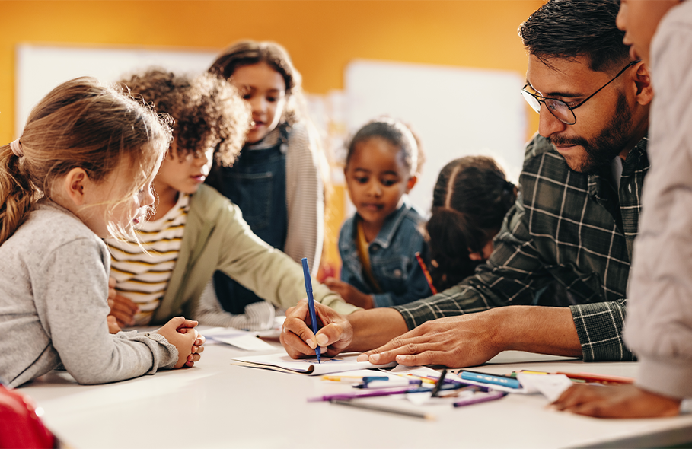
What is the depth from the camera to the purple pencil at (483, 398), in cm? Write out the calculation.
Opposite edges: (453, 405), (507, 392)
Real span parallel to the image plane ≈ 7.3 cm
Span in pixels = √((507 − 453)² + (405 − 392)²) = 56 px
Focal length ≈ 600 px
Depth = focal length × real span / span in pixels = 600 × 7.3 / 56 = 78.2 cm
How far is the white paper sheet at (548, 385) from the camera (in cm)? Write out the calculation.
Opposite edges: (518, 380), (572, 383)
Real span parallel to the image plane ≈ 7.5 cm
Span in pixels = √((572 − 518)² + (383 − 380)²) = 54 px
Depth = focal length × real span / span in pixels = 600 × 7.5 / 54 = 83.3 cm
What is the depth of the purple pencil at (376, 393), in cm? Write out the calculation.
Opposite edges: (307, 400), (428, 388)
Real span parallel to the image plane ≈ 16.3 cm
Span in pixels = √((428 − 307)² + (400 − 388)²) = 122 px
Depth = focal length × real span / span in pixels = 600 × 16.3 / 122 = 80.2 cm
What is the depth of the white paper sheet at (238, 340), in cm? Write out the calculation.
Opposite edges: (201, 330), (276, 348)
Real span parallel to the image plane ≈ 17.0 cm
Span in pixels = √((276 − 201)² + (348 − 330)²) = 77 px
Depth = focal length × real span / span in pixels = 600 × 17.0 / 77 = 132.5 cm
